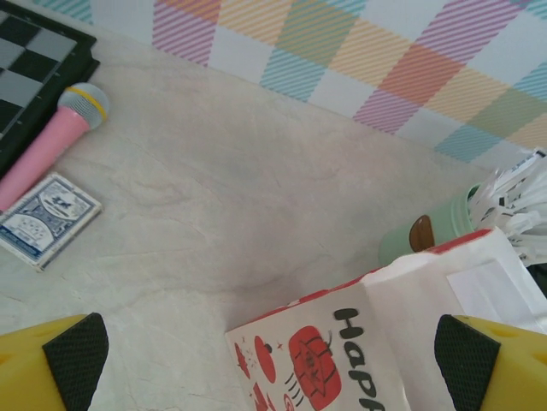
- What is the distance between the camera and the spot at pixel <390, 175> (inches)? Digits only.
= 22.5
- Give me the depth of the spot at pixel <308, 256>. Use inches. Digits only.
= 17.9
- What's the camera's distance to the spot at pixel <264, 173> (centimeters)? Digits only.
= 48.7
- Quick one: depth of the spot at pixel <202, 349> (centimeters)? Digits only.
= 36.2
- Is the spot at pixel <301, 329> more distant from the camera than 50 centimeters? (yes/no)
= No.
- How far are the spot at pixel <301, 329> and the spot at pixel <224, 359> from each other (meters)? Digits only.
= 0.196
